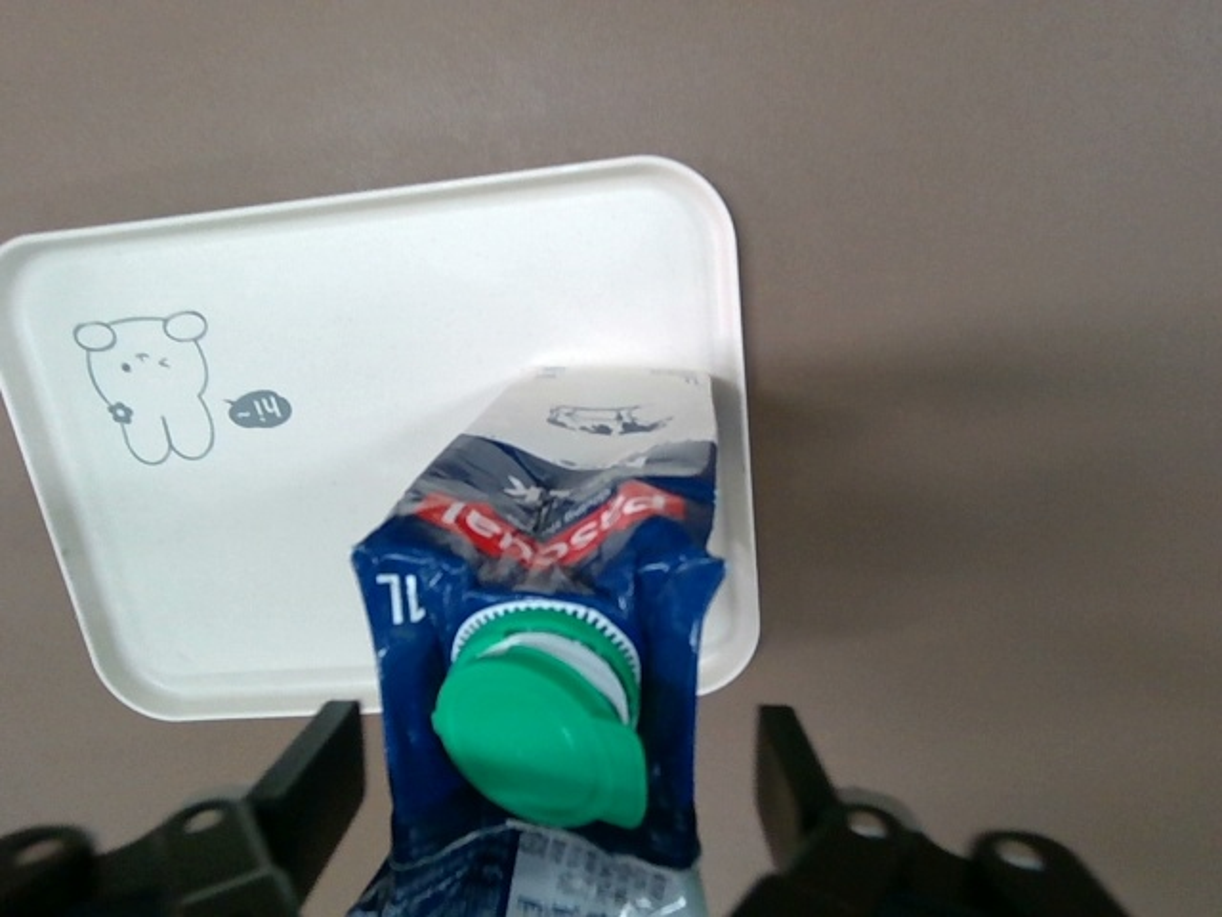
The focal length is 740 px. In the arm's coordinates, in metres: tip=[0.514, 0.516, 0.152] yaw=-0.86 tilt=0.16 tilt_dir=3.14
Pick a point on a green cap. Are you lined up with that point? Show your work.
Green cap: at (539, 734)
Going straight down, the gripper lands at: (567, 730)
Gap right in the picture ≈ 0.002 m
Gap up in the picture ≈ 0.025 m
Picture right, in the arm's axes = (cos(yaw), sin(yaw)) = (cos(-0.86), sin(-0.86)) = (0.652, -0.758)
Picture up, in the arm's axes = (-sin(yaw), cos(yaw)) = (0.758, 0.652)
Move = gap right · picture right + gap up · picture up = 0.002 · (0.652, -0.758) + 0.025 · (0.758, 0.652) = (0.020, 0.015) m
New position = tip + move = (0.514, 0.516) + (0.020, 0.015) = (0.534, 0.531) m
Distance to move = √(0.020² + 0.015²) = 0.025 m
Lined up (within 0.02 m)? 0.025 ≥ 0.02, so no
